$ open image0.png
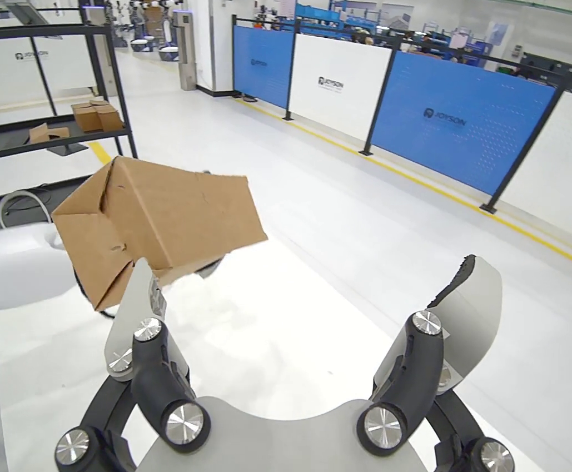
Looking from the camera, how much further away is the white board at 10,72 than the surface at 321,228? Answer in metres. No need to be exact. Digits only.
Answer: 0.9
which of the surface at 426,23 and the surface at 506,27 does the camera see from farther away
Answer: surface at 426,23
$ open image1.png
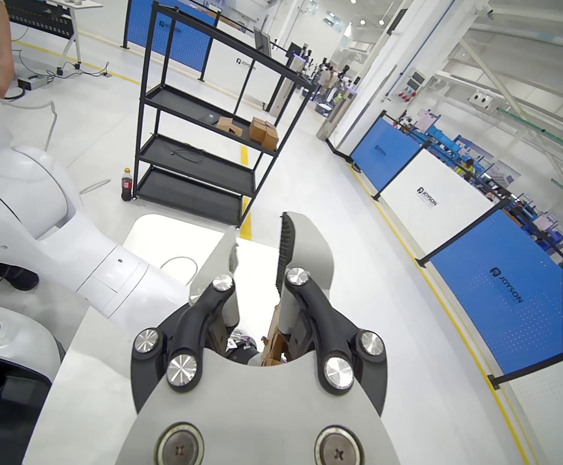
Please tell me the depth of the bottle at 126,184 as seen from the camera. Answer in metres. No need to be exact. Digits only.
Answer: 1.2
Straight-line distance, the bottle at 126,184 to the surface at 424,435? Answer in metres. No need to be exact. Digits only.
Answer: 2.3
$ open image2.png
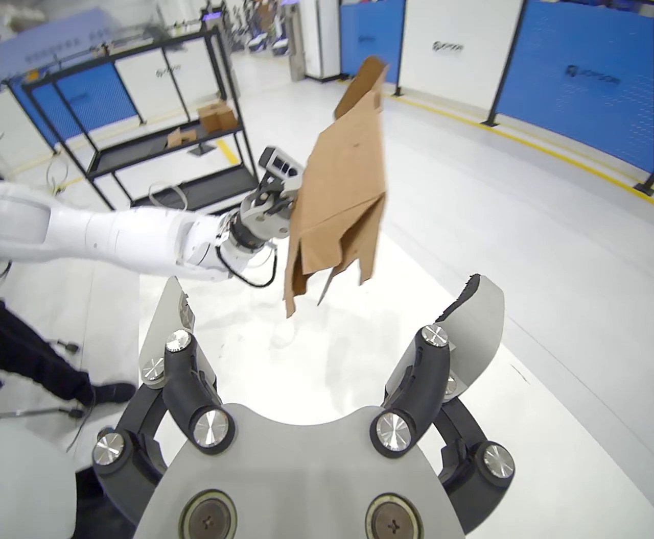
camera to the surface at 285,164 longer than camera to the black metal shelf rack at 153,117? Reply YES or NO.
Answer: NO
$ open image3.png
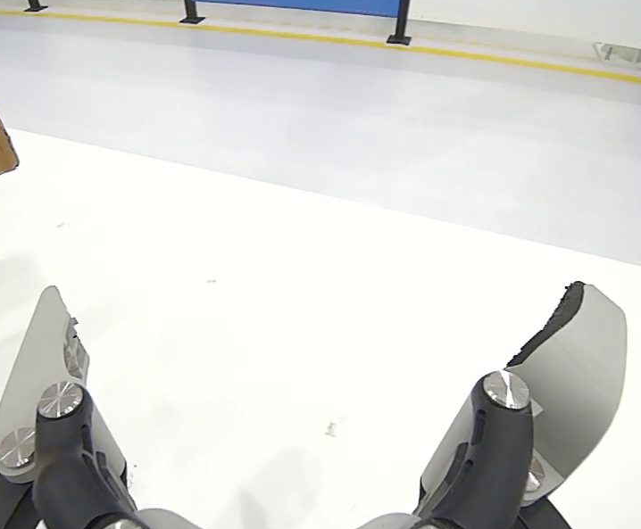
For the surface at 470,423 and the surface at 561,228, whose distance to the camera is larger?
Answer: surface at 561,228
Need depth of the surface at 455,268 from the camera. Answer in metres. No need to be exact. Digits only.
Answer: 0.4
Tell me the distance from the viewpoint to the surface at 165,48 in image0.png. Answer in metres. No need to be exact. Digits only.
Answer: 4.3
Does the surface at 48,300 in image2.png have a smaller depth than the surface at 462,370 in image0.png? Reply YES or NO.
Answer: NO
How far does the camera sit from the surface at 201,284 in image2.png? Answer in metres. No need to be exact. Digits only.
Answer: 0.6
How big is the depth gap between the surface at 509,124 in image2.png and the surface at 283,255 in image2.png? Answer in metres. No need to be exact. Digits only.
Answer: 1.6
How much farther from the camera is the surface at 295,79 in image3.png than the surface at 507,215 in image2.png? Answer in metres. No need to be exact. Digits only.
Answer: 0.6
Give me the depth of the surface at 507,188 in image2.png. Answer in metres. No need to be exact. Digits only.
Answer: 1.6
